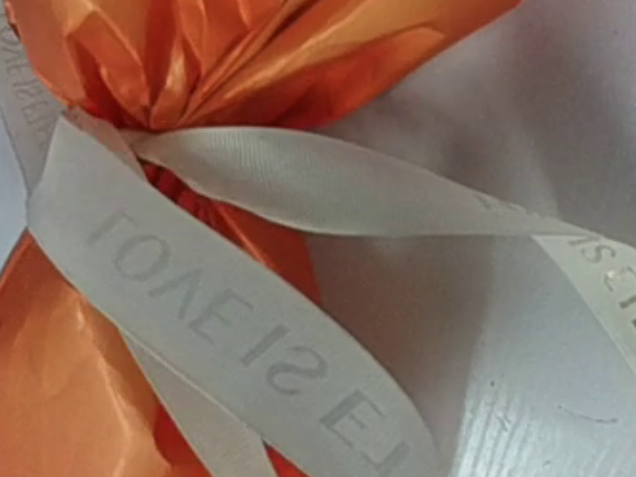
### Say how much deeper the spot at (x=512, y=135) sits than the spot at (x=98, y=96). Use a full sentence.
The front-to-back separation from the spot at (x=98, y=96) back to the spot at (x=512, y=135) is 5.0 cm.

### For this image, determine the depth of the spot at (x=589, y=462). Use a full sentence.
From where the picture was taken, the spot at (x=589, y=462) is about 17.8 cm away.

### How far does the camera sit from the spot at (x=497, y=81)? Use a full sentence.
The spot at (x=497, y=81) is at a depth of 18.2 cm.

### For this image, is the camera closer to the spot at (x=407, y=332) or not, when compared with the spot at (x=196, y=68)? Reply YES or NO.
NO.

